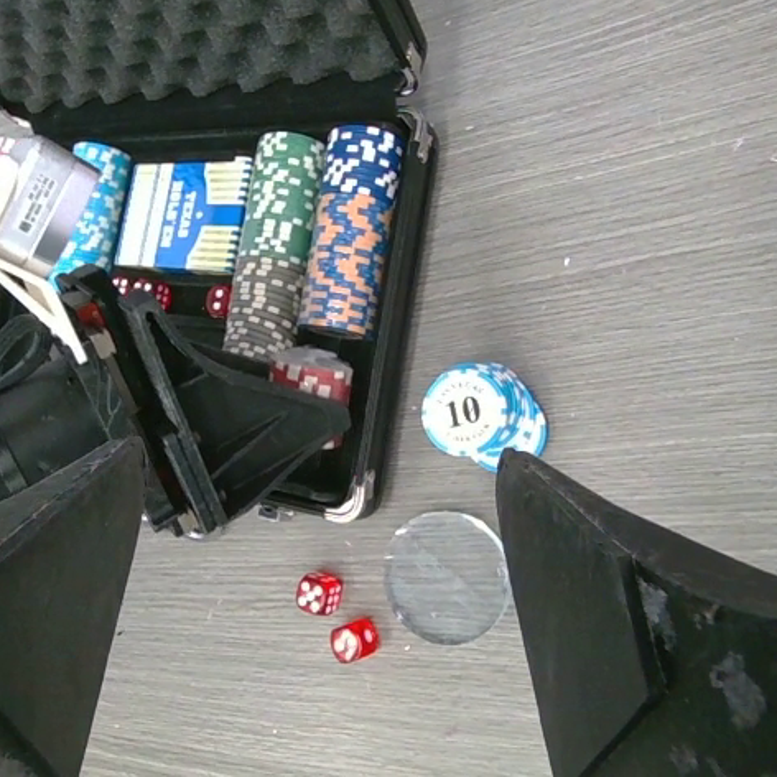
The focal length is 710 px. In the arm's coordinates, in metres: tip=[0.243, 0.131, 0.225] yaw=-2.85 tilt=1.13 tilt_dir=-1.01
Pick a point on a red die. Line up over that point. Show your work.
Red die: pixel (318, 588)
Where the gripper would land: (551, 492)
Offset right in the picture ≈ -0.116 m
Offset up in the picture ≈ -0.048 m
Picture right, in the arm's axes = (cos(yaw), sin(yaw)) = (cos(-2.85), sin(-2.85)) = (-0.958, -0.287)
Picture up, in the arm's axes = (-sin(yaw), cos(yaw)) = (0.287, -0.958)
Move = offset right * picture right + offset up * picture up = -0.116 * (-0.958, -0.287) + (-0.048) * (0.287, -0.958) = (0.097, 0.079) m
New position = tip + move = (0.243, 0.131) + (0.097, 0.079) = (0.340, 0.210) m
Distance to move = sqrt(0.097^2 + 0.079^2) = 0.125 m
Lined up already (within 0.02 m)? 0.125 >= 0.02, so no
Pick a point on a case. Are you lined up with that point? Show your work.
Case: pixel (158, 69)
Where the gripper would land: (551, 492)
Offset right in the picture ≈ -0.185 m
Offset up in the picture ≈ 0.235 m
Picture right, in the arm's axes = (cos(yaw), sin(yaw)) = (cos(-2.85), sin(-2.85)) = (-0.958, -0.287)
Picture up, in the arm's axes = (-sin(yaw), cos(yaw)) = (0.287, -0.958)
Move = offset right * picture right + offset up * picture up = -0.185 * (-0.958, -0.287) + 0.235 * (0.287, -0.958) = (0.245, -0.172) m
New position = tip + move = (0.243, 0.131) + (0.245, -0.172) = (0.488, -0.041) m
Distance to move = sqrt(0.245^2 + (-0.172)^2) = 0.299 m
Lined up (within 0.02 m)? 0.299 >= 0.02, so no
